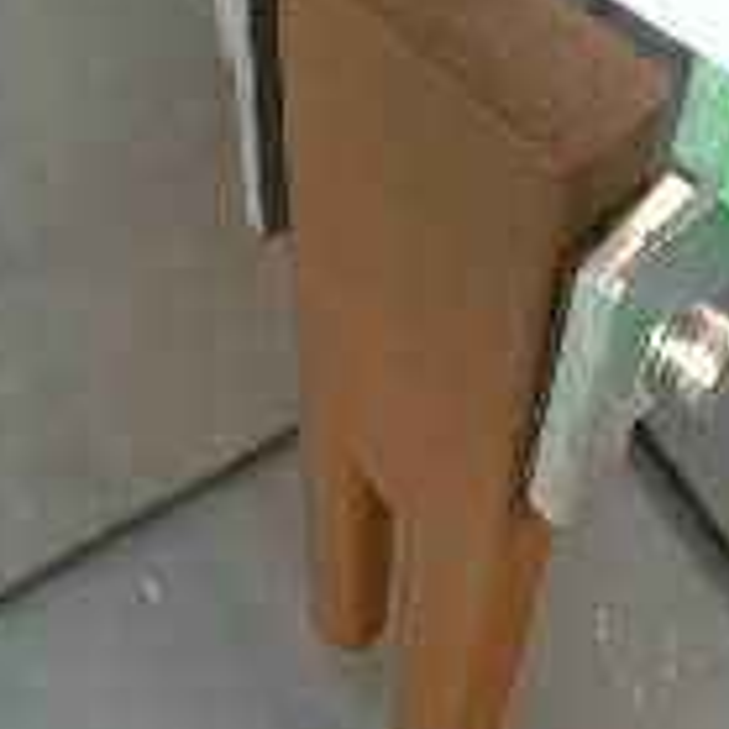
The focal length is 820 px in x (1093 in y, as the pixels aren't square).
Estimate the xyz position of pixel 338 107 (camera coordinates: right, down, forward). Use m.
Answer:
(-0.004, -0.030, 0.134)

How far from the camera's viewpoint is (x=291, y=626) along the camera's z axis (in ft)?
0.936

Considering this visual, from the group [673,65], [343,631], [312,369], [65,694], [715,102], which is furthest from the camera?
[673,65]

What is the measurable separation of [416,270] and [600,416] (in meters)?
0.033

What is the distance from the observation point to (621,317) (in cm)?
10.3

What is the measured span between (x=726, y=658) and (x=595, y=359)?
0.210 metres

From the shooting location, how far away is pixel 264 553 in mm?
300

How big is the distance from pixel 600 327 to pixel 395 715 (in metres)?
0.132

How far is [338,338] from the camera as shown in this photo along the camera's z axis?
0.527 feet

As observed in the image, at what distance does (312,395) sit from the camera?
18.0 cm

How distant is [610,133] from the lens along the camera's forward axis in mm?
107

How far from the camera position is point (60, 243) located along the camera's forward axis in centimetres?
28.6

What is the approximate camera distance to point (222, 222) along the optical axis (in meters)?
0.307

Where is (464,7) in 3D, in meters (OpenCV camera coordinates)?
(0.014, -0.038, 0.123)

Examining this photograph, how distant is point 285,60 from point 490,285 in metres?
0.048

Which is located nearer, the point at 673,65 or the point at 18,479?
the point at 18,479

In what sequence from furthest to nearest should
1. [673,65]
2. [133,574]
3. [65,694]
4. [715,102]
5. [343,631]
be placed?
[673,65] > [133,574] > [65,694] > [343,631] > [715,102]

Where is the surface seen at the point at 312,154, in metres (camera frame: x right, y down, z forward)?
(-0.009, -0.027, 0.144)

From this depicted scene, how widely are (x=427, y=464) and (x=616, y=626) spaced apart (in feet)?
0.540

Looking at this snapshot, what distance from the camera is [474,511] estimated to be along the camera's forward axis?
0.476 ft

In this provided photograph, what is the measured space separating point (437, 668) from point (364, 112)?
0.319ft

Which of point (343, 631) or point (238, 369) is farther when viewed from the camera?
point (238, 369)

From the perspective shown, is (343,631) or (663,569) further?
(663,569)
